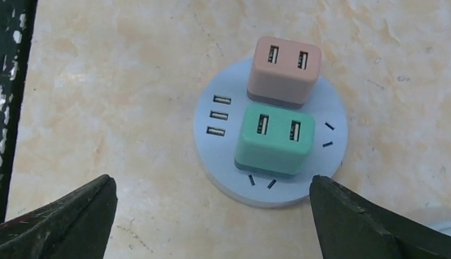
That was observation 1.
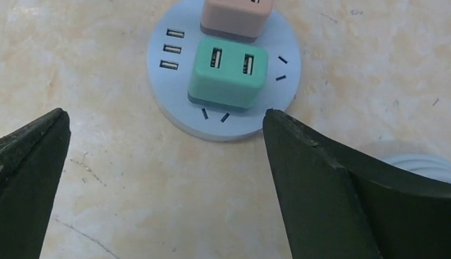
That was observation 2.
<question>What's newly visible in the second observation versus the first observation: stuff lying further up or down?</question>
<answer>down</answer>
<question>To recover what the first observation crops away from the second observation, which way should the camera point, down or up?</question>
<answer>down</answer>
